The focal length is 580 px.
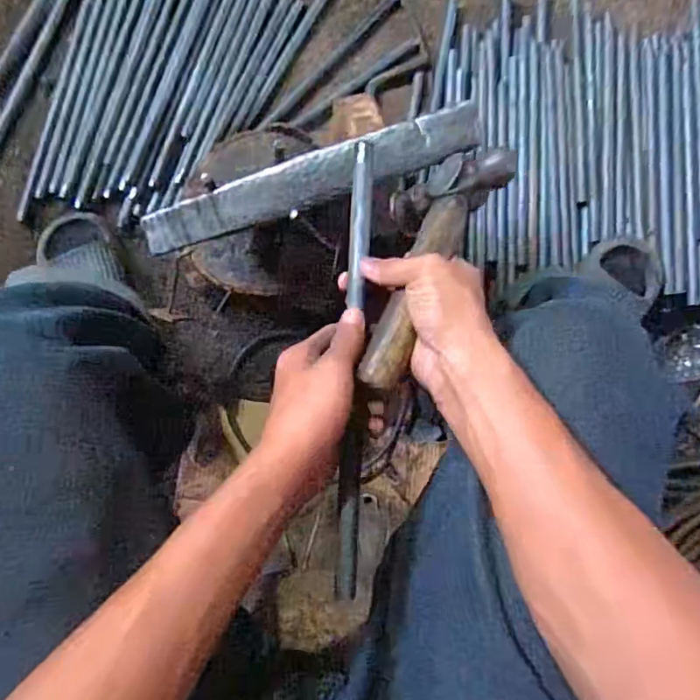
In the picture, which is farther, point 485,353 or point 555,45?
point 555,45

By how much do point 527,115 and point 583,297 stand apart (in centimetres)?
27.2

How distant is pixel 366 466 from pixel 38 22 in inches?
30.39

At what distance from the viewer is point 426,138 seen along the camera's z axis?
1.624 ft

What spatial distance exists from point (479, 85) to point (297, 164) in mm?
471

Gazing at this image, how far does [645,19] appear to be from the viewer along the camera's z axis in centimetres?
84.6

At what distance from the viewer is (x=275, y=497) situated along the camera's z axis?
0.344 metres

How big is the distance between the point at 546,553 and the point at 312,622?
32.7 centimetres

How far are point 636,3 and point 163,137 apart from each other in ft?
2.390

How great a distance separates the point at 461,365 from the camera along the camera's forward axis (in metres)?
0.367

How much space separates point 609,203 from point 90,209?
2.325 ft

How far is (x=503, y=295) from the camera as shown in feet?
2.699

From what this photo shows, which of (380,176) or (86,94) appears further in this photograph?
(86,94)

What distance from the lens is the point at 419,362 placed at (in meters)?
0.391

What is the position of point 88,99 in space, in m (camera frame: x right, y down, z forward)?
(-0.361, -0.346, 0.796)

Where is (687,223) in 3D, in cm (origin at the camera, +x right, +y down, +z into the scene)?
(45.4, -17.0, 77.6)

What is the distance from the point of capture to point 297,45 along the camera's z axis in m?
0.839

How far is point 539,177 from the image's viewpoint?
0.817 metres

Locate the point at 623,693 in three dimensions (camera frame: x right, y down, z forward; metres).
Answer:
(0.131, 0.164, 0.276)

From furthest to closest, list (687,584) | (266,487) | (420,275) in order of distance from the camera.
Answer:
(420,275)
(266,487)
(687,584)

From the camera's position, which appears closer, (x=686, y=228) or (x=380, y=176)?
(x=380, y=176)

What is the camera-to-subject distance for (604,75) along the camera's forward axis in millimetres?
813

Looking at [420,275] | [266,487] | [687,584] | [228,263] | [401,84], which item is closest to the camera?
[687,584]
